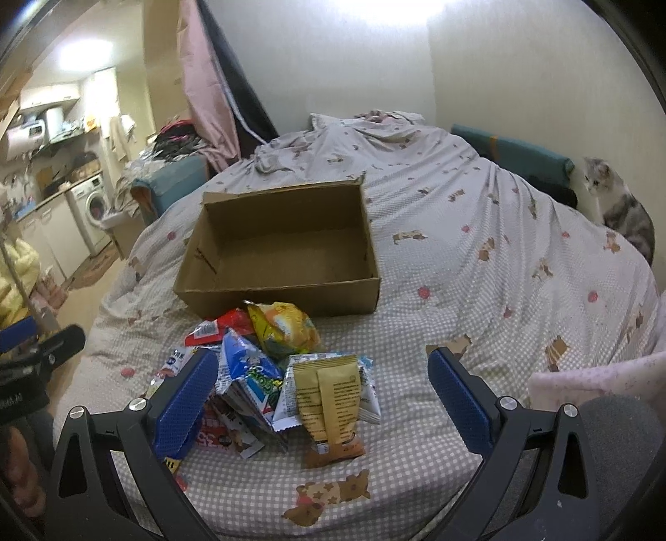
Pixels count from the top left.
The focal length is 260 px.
Operator: how far away is point (402, 155) from the camera in this shot
[cm] Return JSON.
Robot: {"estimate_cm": 113.7}
Operator: Which is the closer of the two, point (197, 103) or point (415, 332)? Return JSON.
Robot: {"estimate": "point (415, 332)"}
Operator: From the camera, how far is point (458, 87), in cm? Return JSON.
Robot: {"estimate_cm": 116.5}
Operator: Is point (311, 60) farther from the camera than point (222, 294), or is it the other way around? Return JSON.
Robot: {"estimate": "point (311, 60)"}
Operator: Report the depth value at point (394, 220). [cm] Return JSON.
Robot: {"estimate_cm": 56.8}
